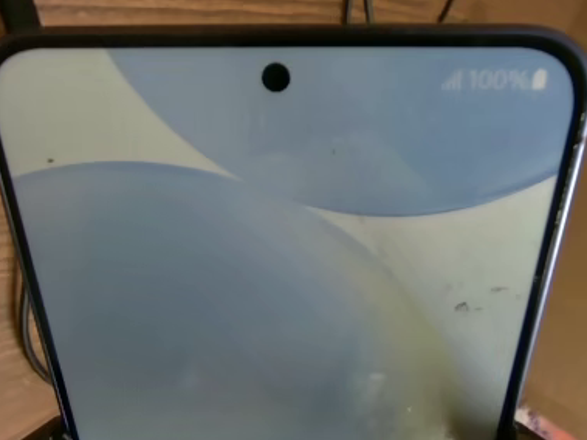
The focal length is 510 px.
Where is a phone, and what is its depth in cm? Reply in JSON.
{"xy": [287, 188], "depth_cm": 6.6}
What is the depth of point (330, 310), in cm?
7.4
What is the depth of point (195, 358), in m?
0.079
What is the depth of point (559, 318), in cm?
87.0
